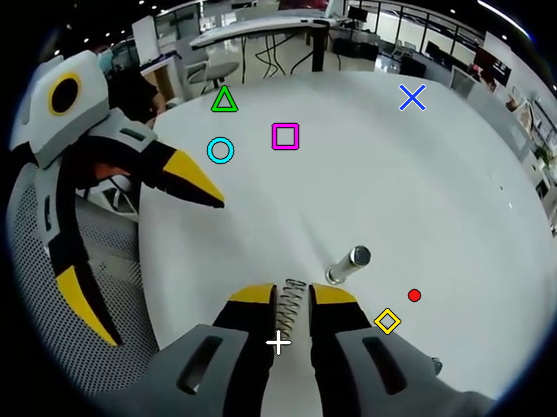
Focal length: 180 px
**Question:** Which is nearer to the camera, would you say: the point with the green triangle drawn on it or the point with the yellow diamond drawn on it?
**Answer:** point with the yellow diamond drawn on it

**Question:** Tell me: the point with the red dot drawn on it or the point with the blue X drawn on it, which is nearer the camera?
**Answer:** point with the red dot drawn on it

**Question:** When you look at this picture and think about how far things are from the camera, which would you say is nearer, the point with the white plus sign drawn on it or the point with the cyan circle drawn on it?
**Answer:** point with the white plus sign drawn on it

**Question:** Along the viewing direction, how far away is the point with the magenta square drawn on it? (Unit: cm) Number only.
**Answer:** 22.3

